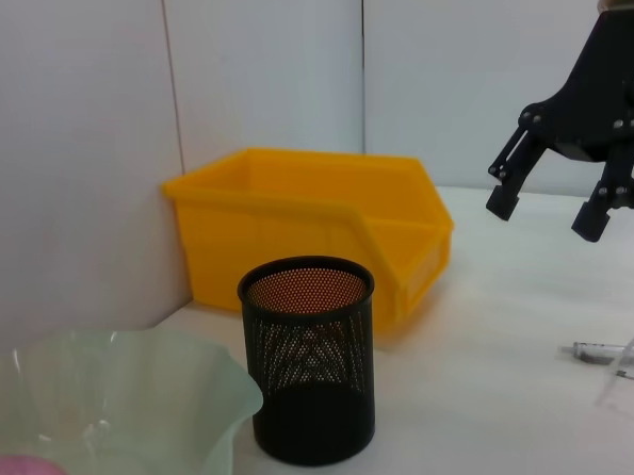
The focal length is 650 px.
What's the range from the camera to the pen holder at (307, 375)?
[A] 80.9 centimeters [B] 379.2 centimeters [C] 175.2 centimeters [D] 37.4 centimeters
[D] 37.4 centimeters
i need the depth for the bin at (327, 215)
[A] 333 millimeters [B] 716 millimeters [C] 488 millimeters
[C] 488 millimeters
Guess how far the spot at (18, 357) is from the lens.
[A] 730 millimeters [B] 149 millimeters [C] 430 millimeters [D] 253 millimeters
[C] 430 millimeters
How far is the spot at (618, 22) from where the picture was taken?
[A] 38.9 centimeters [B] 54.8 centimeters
[A] 38.9 centimeters
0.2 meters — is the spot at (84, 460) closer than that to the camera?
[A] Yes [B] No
[B] No
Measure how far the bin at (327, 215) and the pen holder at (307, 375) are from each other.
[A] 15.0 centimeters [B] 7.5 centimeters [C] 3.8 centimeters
[A] 15.0 centimeters
